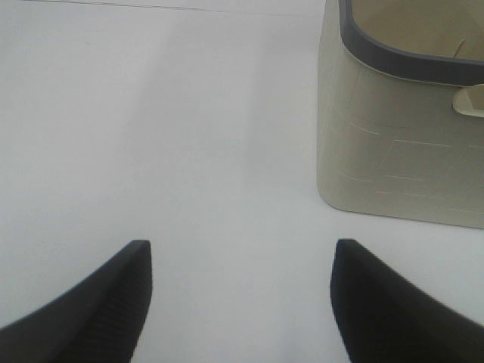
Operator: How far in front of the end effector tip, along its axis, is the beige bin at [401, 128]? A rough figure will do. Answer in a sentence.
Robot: Measured along the approach axis, the fingertips are short of the beige bin at [401, 128] by 20 cm.
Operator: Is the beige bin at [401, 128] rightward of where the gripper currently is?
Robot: yes
